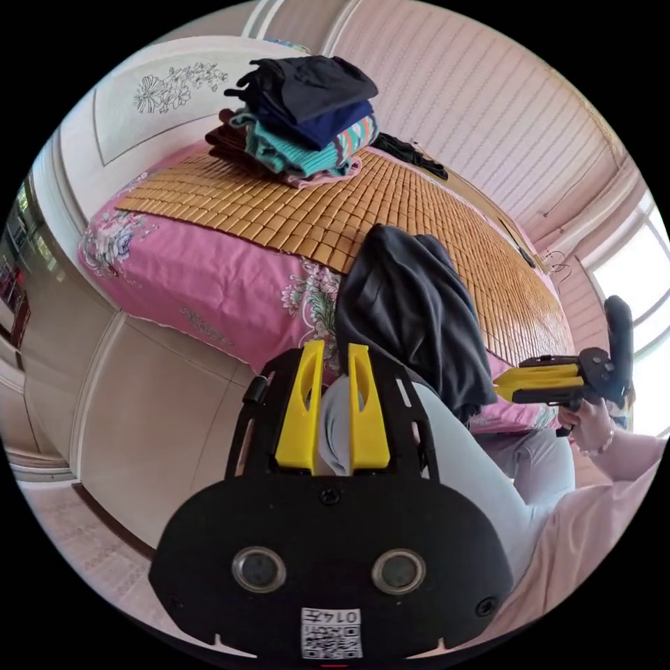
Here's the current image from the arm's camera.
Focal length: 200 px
How far is pixel (474, 232) from where the picture was taken in m? Roughly is fine. Just the number.
0.53
Distance of pixel (270, 400) from the lens in m? Roughly is fine. Just the number.
0.08
Where along the depth axis is pixel (167, 368), counting from the camera in m? Roughly is fine. Just the number.
0.55
